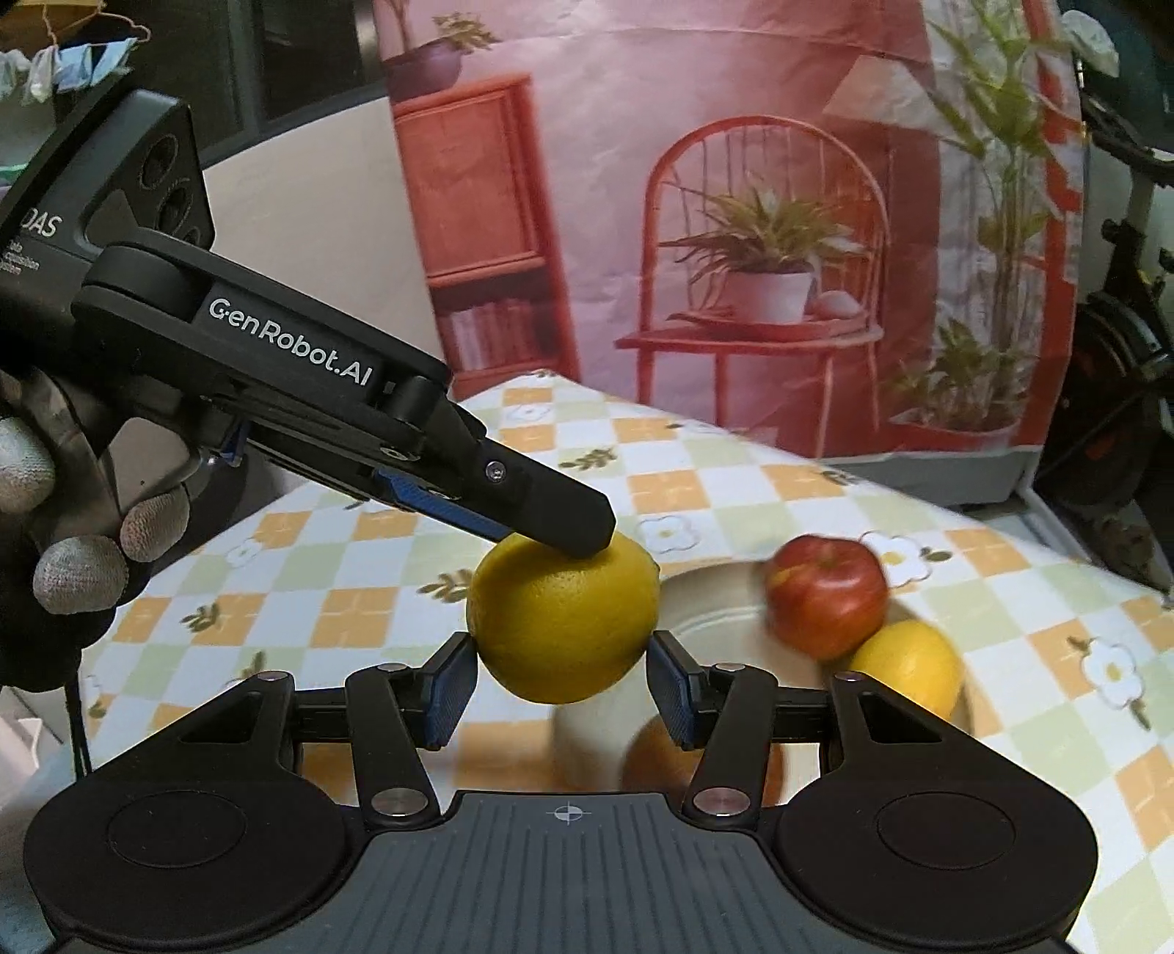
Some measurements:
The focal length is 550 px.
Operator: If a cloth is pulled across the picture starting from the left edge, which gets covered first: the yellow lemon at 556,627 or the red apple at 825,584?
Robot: The yellow lemon.
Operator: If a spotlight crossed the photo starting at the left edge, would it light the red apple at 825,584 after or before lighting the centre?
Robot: After.
